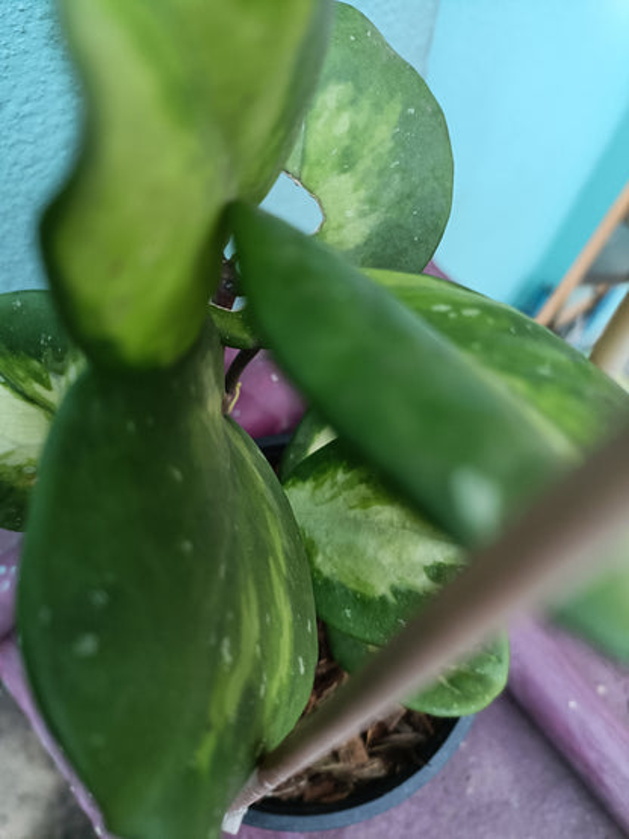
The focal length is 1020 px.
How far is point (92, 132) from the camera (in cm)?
17.0
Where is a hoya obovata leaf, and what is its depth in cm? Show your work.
Position in the image: (395, 384)
Endpoints: (232, 218), (525, 502)
Span in the image = sqrt((525 - 232)**2 + (502 - 218)**2) = 408 px
True span ~ 6.6 cm
Depth = focal length * true span / span in the image = 1020 * 6.6 / 408 = 16.5 cm
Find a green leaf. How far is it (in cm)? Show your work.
Position in the image: (164, 599)
Endpoints: (150, 377), (177, 835)
Span in the image = sqrt((177 - 150)**2 + (835 - 377)**2) = 459 px
True span ~ 8.9 cm
Depth = focal length * true span / span in the image = 1020 * 8.9 / 459 = 19.8 cm
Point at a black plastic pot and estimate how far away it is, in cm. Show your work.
Position in the image: (357, 801)
Endpoints: (251, 826), (469, 729)
Span in the image = sqrt((469 - 251)**2 + (826 - 729)**2) = 239 px
True span ~ 9.1 cm
Depth = focal length * true span / span in the image = 1020 * 9.1 / 239 = 38.8 cm
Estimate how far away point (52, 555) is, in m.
0.186
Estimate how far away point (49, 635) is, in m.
0.187
